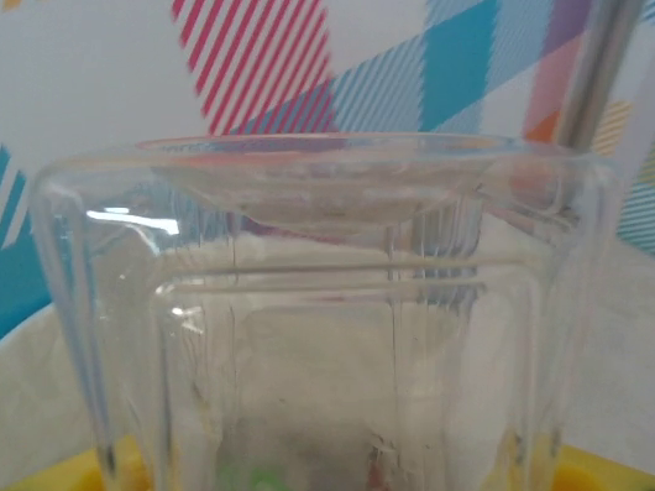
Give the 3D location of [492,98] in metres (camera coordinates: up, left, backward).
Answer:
(0.135, -0.151, -0.446)

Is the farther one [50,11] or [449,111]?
[449,111]

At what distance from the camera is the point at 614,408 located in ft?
1.565

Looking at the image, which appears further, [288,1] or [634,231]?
[634,231]

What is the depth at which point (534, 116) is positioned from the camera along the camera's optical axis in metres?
0.529

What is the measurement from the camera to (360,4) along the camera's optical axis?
28.4 centimetres

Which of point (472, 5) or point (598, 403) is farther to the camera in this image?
point (598, 403)

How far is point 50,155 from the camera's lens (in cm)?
21.0

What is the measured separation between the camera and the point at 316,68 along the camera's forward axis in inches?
11.28

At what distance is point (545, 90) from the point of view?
0.515 meters

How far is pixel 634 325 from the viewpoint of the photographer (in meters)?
0.540

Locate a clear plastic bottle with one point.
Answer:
(325, 333)

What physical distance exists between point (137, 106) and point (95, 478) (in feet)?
0.630

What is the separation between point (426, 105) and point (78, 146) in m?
0.259

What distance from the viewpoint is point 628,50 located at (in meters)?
0.522

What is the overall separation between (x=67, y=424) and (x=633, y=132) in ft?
2.067

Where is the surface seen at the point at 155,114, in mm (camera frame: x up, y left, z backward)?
(63, 82, -234)

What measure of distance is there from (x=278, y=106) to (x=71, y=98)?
113 mm
